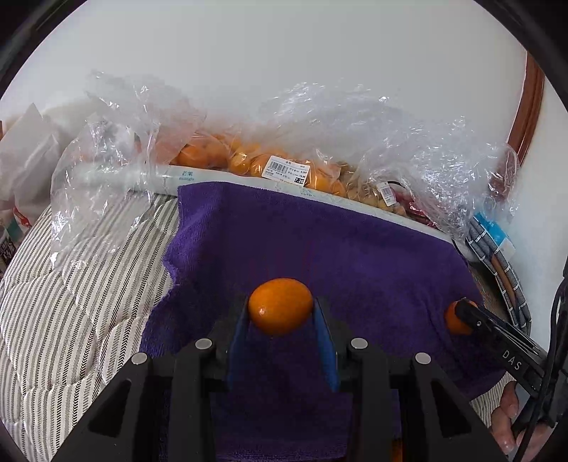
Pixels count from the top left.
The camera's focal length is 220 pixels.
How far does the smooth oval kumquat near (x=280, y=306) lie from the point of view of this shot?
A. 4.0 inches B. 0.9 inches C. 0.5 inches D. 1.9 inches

A

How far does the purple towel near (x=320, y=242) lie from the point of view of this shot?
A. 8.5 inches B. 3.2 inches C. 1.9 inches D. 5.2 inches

A

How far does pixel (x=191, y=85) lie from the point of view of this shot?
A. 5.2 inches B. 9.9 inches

B

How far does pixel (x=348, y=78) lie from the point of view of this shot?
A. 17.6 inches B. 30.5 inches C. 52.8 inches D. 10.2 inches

D

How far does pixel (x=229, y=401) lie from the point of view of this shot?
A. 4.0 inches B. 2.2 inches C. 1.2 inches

A

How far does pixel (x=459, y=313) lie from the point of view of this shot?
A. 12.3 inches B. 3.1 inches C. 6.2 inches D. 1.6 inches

C

